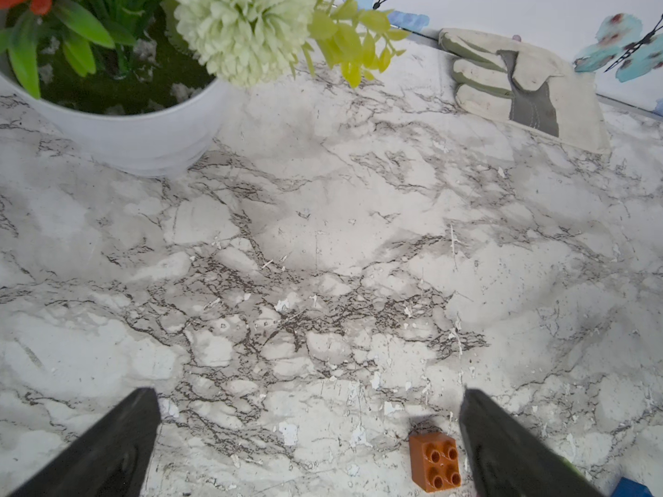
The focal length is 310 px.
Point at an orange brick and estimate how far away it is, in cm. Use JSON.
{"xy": [435, 461], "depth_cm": 24.3}
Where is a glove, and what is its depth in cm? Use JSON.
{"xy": [527, 82], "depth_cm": 40.6}
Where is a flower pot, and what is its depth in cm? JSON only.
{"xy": [125, 134], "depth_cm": 15.9}
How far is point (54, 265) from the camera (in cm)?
22.7
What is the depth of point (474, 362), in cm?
29.8
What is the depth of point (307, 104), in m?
0.319
